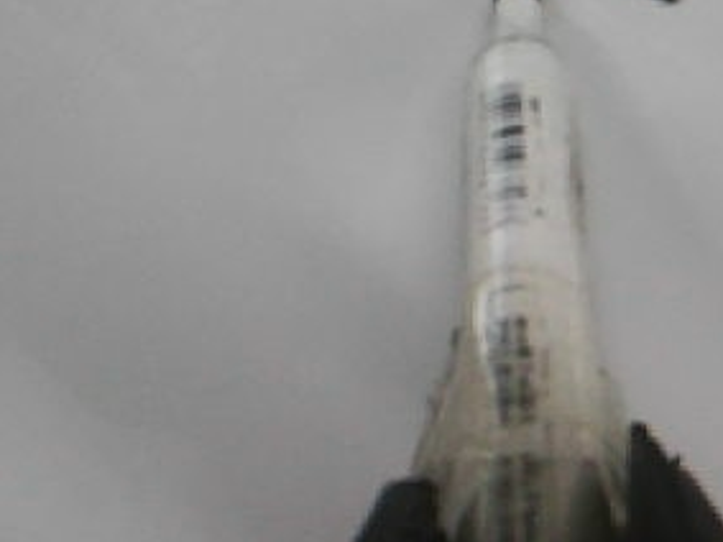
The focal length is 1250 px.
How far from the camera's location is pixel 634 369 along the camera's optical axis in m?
0.179

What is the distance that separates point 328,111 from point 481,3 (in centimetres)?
3.1

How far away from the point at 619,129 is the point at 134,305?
0.086m

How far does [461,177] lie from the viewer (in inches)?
7.99

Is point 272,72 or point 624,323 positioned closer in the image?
point 624,323

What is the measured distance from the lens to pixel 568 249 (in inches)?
7.30

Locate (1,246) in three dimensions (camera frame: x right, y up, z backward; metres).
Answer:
(-0.062, 0.004, -0.230)

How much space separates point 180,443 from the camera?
210mm

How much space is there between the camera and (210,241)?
21.4cm

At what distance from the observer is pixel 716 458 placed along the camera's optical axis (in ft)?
0.561

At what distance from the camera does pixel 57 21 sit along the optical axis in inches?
9.04

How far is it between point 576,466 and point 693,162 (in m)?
0.085

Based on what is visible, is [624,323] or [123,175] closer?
[624,323]

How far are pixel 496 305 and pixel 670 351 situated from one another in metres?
0.028

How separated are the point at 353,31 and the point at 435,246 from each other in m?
0.039

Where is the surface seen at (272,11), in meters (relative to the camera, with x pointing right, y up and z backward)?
(-0.015, 0.044, -0.214)

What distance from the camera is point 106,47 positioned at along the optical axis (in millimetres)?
225

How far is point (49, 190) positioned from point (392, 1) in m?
0.069

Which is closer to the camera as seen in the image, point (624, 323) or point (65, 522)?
point (624, 323)

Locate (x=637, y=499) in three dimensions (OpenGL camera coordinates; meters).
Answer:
(0.023, -0.019, -0.104)

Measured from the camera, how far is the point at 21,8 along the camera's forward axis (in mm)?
234
